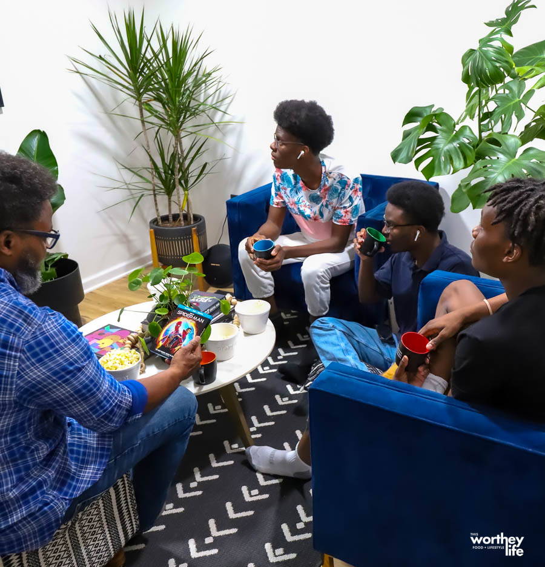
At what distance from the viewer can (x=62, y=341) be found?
1.05 m

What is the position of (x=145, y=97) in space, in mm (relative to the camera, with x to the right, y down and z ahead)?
(-872, -1271, 3453)

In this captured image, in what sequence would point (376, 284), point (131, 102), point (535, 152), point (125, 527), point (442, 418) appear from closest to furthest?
point (442, 418)
point (125, 527)
point (535, 152)
point (376, 284)
point (131, 102)

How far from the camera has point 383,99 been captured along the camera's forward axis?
2.81 metres

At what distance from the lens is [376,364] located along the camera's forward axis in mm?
2012

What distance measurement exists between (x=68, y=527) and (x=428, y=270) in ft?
4.74

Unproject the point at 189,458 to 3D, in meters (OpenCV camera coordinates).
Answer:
(-0.32, 0.68, 1.96)

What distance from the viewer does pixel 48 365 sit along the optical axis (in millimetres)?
1032

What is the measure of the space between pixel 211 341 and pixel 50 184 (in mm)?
792

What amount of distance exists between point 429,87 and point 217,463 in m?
2.14

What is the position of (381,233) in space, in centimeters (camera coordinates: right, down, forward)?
(46, -21, 213)

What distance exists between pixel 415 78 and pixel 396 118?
0.74 feet

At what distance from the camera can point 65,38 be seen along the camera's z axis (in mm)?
2992

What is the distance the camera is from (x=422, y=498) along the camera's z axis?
112 cm

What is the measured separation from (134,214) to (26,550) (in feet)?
9.23

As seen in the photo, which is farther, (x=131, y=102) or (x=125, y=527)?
(x=131, y=102)

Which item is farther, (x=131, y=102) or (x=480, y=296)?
(x=131, y=102)

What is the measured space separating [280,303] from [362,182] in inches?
32.4

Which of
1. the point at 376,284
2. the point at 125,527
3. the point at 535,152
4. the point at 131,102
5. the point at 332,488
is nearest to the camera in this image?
the point at 332,488

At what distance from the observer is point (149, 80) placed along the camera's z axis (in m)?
3.12

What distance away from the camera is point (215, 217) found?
382 cm

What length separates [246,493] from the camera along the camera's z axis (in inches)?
70.5

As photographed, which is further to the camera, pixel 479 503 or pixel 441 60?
pixel 441 60
